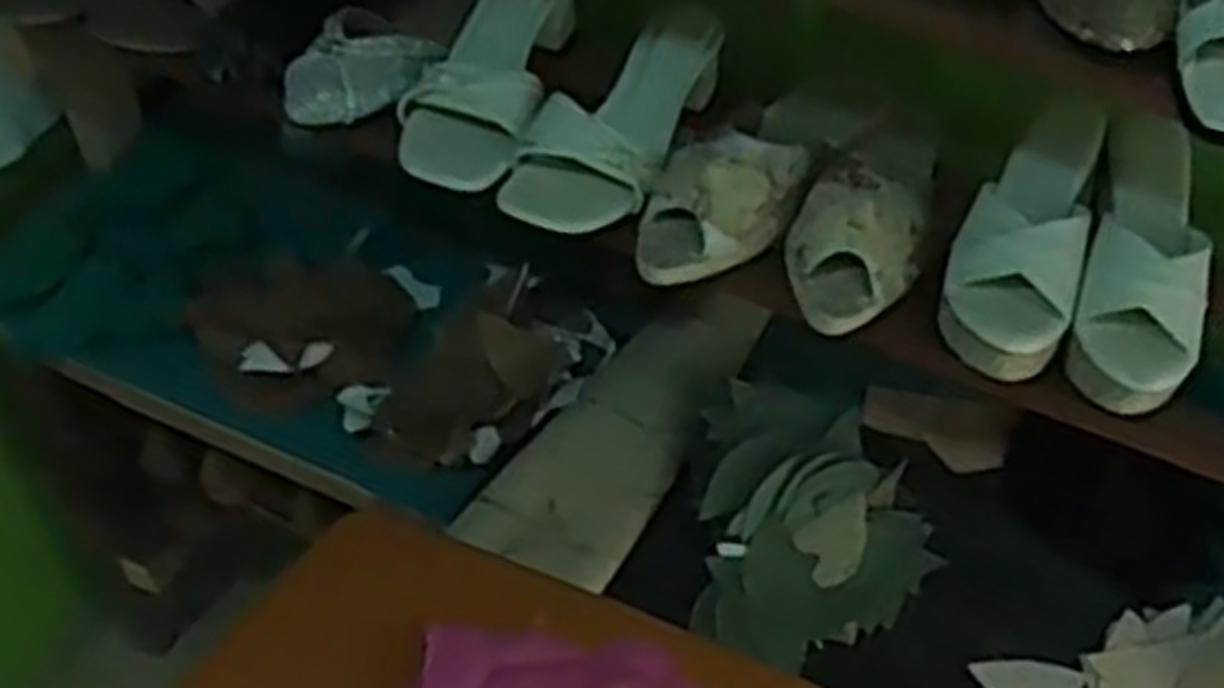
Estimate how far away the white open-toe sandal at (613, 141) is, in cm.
97.4
